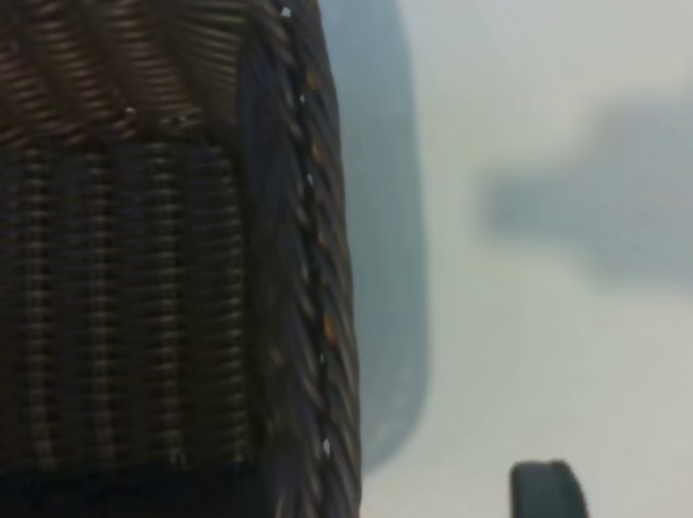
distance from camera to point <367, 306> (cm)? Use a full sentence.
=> In this image, the depth of point <367, 306> is roughly 34.2 centimetres.
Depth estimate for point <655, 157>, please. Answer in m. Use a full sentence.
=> From where the picture was taken, point <655, 157> is about 0.346 metres away.
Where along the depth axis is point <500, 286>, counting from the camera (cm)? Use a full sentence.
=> The camera sees point <500, 286> at a depth of 34.1 centimetres.
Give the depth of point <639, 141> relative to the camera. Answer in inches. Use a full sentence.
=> Relative to the camera, point <639, 141> sits at a depth of 13.7 inches.
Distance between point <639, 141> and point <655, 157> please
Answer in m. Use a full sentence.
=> The actual distance between point <639, 141> and point <655, 157> is close to 0.010 metres.
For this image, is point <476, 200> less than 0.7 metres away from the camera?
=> Yes
